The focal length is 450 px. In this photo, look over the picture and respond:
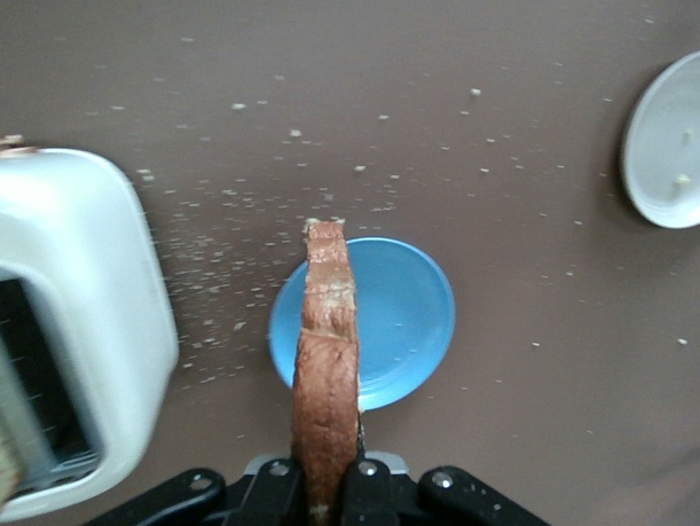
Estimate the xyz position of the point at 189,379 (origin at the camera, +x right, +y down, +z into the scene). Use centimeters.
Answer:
(-16.5, 12.1, 45.9)

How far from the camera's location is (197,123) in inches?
15.40

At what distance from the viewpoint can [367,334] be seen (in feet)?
1.599

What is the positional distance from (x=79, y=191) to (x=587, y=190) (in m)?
0.500

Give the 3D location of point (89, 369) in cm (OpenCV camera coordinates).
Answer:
(-15.7, 6.4, 26.9)

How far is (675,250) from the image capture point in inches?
22.22

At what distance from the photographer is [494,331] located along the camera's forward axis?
0.535 m

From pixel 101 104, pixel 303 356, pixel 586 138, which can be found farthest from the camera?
pixel 586 138

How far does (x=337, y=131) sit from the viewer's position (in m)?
0.422

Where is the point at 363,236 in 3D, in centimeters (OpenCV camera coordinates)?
(1.5, -2.7, 45.9)

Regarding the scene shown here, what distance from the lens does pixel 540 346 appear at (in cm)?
55.8

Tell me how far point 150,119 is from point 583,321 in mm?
543

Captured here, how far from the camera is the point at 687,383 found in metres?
0.644

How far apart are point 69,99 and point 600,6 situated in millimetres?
508

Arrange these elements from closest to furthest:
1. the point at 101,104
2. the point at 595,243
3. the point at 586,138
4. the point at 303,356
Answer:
the point at 303,356
the point at 101,104
the point at 586,138
the point at 595,243

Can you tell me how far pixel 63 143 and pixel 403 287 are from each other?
13.27 inches

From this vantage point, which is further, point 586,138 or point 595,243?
point 595,243

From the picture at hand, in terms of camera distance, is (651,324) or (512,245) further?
(651,324)

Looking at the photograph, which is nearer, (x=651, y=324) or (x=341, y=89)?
(x=341, y=89)

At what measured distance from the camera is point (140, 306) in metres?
0.339

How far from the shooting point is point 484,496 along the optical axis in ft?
0.333

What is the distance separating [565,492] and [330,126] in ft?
2.052

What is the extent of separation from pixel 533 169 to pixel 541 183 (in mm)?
21
